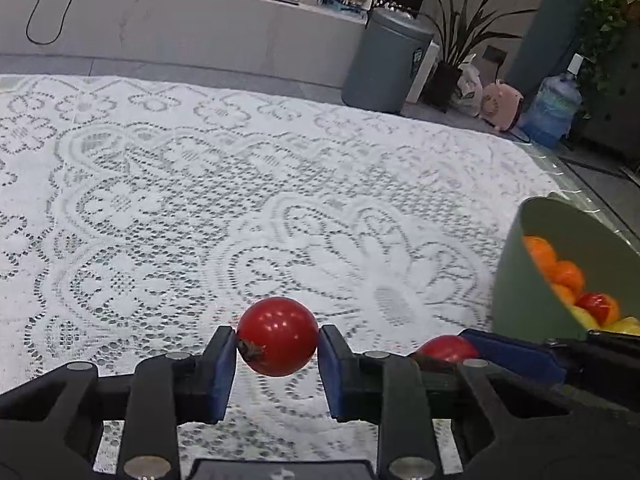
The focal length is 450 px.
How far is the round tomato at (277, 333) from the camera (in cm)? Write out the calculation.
True span ≈ 2.9 cm
Edges: (277, 296), (277, 377)
Span in the image = 377 - 296 = 81 px
Depth = focal length × true span / span in the image = 450 × 2.9 / 81 = 16.1 cm
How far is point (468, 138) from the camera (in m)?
0.64
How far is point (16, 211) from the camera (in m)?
0.27
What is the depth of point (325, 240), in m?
0.34
